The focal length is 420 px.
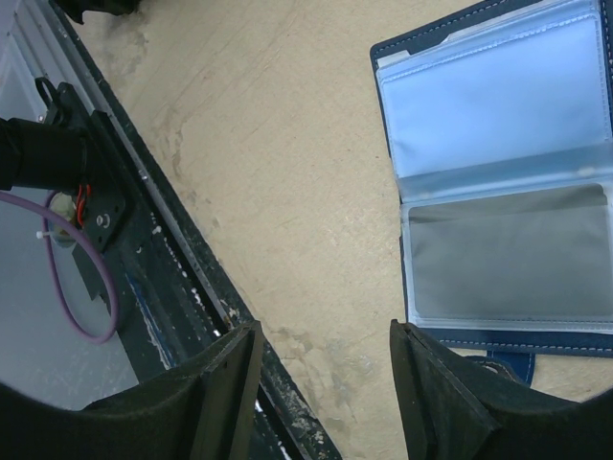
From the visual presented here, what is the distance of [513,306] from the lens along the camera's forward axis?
7.07 inches

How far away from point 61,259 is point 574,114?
0.495 meters

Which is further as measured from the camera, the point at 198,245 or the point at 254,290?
the point at 198,245

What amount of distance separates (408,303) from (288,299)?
9.0 cm

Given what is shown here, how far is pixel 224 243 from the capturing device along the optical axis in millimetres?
317

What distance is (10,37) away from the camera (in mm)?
586

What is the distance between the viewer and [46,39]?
520 millimetres

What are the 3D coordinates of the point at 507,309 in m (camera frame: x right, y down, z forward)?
(0.091, 0.036, 0.181)

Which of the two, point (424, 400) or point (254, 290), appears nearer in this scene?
point (424, 400)

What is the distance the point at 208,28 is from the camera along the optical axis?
1.092 feet

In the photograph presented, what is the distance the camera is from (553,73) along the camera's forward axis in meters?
0.159

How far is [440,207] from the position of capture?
0.201m

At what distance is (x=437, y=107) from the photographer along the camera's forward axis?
19.1 centimetres

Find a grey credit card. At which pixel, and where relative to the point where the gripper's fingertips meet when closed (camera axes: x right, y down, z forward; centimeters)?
(508, 255), offset (8.3, -1.7, 3.3)

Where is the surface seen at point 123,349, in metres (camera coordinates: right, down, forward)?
(-0.168, 0.110, 0.389)

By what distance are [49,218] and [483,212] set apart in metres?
0.402

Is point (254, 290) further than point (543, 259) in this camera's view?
Yes

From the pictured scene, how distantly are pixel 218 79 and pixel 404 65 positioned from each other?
174 millimetres
